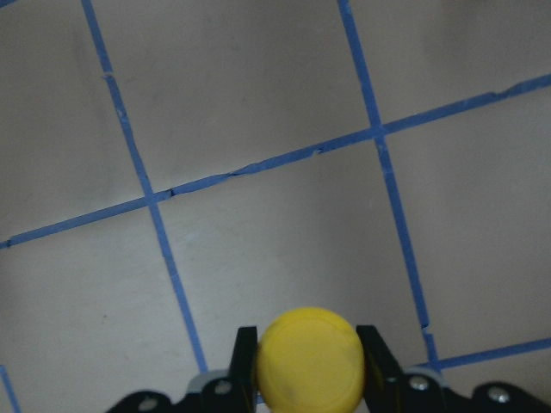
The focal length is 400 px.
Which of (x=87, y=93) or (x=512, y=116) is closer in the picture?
(x=512, y=116)

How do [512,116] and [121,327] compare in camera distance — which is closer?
[512,116]

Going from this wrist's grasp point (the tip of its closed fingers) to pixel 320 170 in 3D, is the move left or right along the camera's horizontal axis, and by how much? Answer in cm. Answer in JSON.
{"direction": "right", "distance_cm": 3.1}

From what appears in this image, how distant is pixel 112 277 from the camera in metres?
0.440

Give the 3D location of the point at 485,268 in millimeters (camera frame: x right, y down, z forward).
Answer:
(199, 59, 384)

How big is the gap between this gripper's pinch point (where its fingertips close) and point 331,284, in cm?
25.2

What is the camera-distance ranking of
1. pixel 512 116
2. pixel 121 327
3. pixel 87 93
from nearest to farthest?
1. pixel 512 116
2. pixel 87 93
3. pixel 121 327

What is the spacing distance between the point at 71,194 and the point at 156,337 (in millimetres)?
182

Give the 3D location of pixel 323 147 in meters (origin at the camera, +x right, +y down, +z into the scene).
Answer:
(0.045, -0.057, 0.388)

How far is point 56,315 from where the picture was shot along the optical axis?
0.457 metres

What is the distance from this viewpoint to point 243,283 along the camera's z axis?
0.420m

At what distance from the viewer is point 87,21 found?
401mm

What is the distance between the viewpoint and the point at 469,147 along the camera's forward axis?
0.369 metres

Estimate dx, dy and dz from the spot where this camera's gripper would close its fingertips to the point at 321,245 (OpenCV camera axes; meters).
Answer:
(0.033, -0.018, 0.243)

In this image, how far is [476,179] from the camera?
1.222 ft

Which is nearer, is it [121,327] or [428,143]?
[428,143]

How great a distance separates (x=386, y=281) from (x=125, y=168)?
292mm

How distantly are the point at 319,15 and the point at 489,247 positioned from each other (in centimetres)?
27.0

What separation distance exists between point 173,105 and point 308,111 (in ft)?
0.446

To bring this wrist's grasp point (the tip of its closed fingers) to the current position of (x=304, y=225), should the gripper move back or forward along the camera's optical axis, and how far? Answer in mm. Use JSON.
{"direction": "forward", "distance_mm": 242}

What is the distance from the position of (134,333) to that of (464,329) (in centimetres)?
34.9

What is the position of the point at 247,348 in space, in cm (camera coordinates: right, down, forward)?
(-1.0, 4.9, 13.8)

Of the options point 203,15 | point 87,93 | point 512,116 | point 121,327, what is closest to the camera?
point 512,116

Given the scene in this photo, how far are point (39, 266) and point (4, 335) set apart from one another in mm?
103

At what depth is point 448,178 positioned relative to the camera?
0.376m

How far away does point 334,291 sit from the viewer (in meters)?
0.408

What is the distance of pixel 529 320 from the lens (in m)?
0.386
